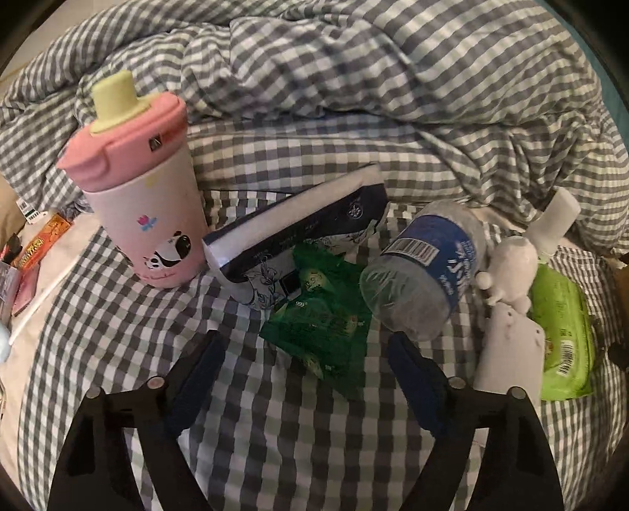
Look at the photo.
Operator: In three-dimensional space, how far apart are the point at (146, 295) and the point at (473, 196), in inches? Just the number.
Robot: 13.7
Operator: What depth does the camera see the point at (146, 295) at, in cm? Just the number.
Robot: 17.1
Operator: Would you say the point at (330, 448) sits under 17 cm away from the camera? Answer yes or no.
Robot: yes
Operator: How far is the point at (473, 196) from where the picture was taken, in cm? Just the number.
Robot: 22.2
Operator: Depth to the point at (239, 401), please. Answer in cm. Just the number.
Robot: 12.1
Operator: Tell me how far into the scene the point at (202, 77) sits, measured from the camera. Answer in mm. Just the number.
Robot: 142
